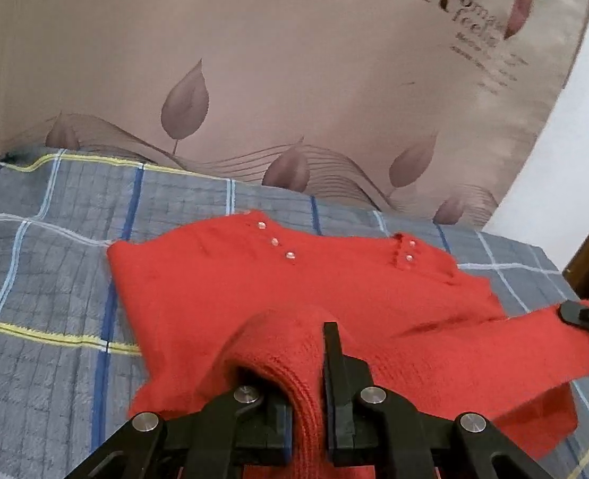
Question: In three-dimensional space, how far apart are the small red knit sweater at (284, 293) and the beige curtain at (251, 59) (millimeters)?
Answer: around 238mm

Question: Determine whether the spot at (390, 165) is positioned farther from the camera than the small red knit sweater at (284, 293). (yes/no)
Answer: yes

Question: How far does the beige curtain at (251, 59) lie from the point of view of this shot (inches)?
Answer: around 11.9in

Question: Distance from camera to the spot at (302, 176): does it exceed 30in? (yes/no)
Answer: no

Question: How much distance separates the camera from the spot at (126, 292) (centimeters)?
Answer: around 21.0cm

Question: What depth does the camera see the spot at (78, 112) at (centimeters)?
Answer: around 28.9cm

